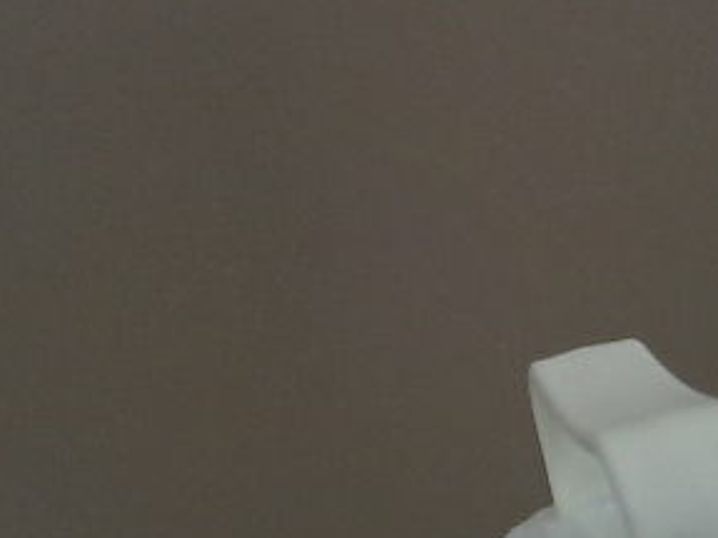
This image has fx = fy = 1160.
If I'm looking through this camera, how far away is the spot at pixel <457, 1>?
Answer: Approx. 35.3 cm
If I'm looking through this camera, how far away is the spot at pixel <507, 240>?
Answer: Approx. 34.9 cm
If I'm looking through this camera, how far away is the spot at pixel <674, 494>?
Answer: Approx. 13.5 cm
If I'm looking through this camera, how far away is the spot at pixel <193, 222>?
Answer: Approx. 35.8 cm
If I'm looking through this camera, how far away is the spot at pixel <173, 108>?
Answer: Approx. 35.9 cm
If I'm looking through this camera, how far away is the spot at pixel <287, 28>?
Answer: Approx. 35.7 cm
